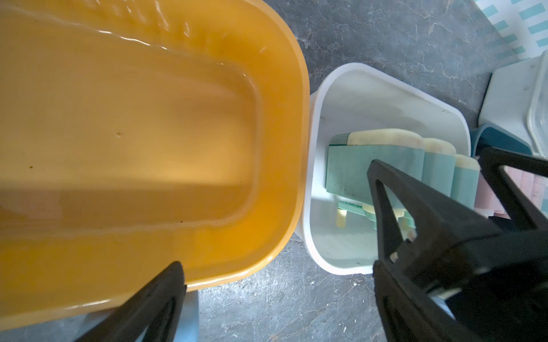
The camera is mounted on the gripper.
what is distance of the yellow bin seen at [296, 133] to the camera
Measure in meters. 0.137 m
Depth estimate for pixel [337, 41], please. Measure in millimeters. 226 mm
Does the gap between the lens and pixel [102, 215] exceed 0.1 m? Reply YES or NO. YES
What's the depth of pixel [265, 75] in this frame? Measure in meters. 0.163 m
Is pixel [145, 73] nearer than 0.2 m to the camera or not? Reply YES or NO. YES
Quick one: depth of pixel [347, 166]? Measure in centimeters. 19.1 cm
